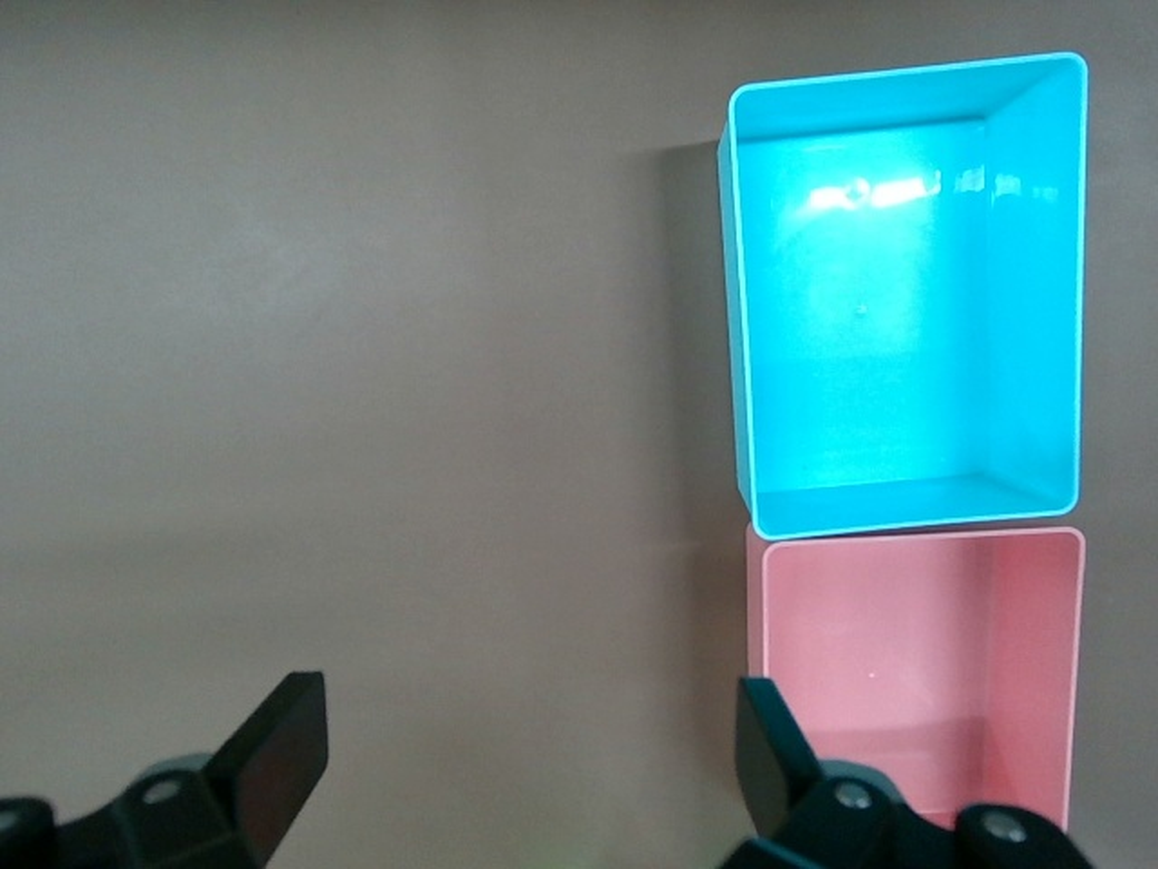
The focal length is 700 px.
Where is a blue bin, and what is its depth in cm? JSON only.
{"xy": [901, 203], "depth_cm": 57.7}
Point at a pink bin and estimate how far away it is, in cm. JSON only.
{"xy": [918, 652], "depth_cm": 63.6}
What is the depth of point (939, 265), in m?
0.584
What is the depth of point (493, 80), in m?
0.565
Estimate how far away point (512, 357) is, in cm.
60.0
